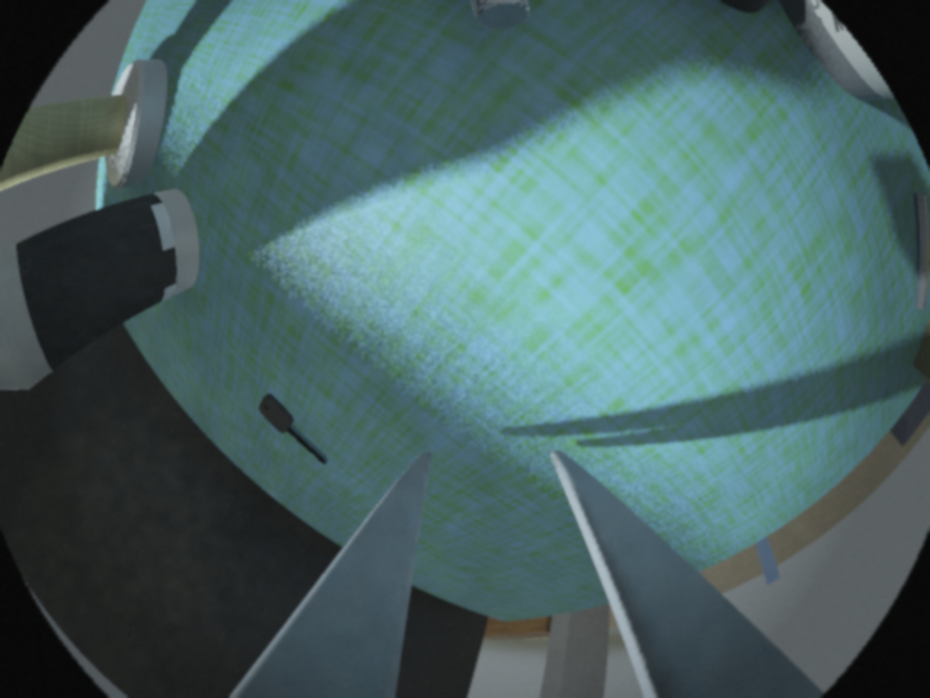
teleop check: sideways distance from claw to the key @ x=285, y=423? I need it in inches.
4.3 inches left.
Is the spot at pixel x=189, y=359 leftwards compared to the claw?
Yes.
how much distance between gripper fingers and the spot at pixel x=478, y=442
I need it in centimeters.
1.5 centimeters.
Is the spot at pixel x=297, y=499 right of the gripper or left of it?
Left.
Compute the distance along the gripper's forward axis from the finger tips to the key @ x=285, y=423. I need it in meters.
0.039 meters.
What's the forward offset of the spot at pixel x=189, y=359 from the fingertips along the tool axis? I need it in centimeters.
6.0 centimeters.
